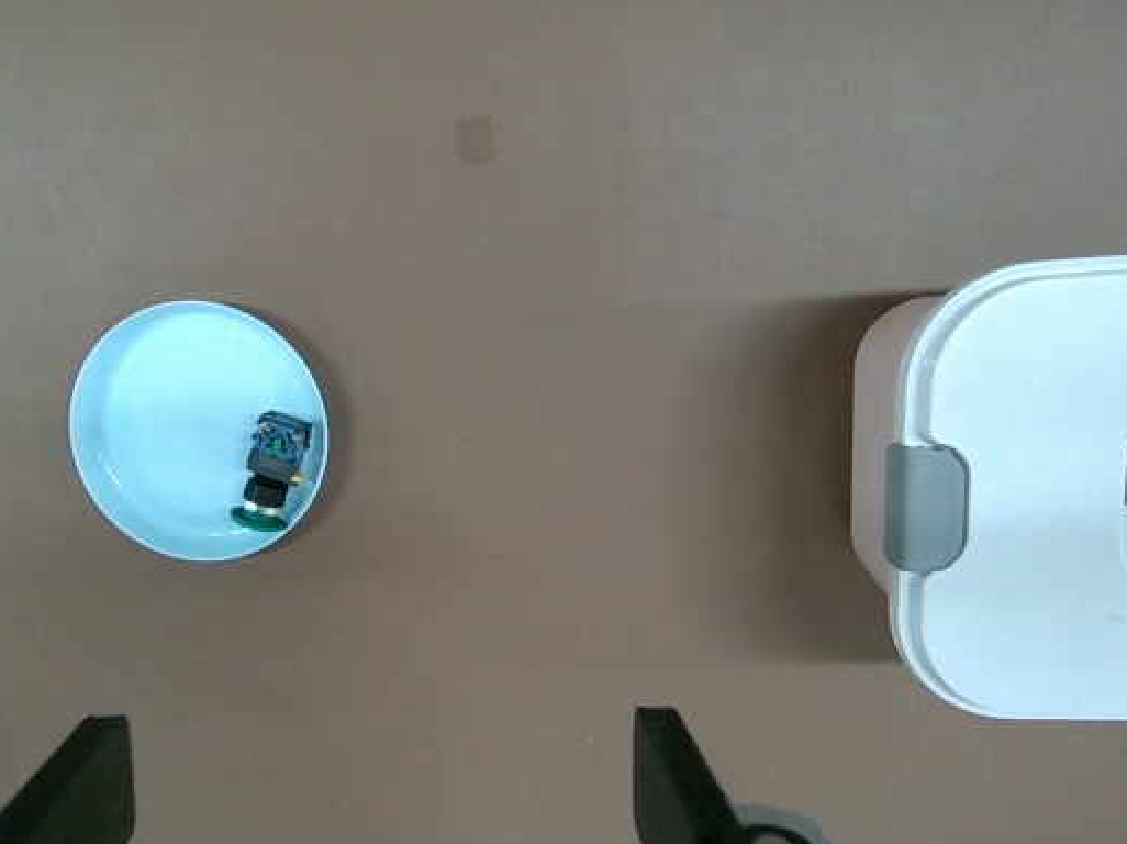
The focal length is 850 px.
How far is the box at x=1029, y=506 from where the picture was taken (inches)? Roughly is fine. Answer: 17 in
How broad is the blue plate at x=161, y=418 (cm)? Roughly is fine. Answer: 19 cm
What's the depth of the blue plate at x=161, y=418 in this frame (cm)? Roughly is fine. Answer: 61 cm
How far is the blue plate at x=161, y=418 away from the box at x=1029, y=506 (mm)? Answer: 529 mm
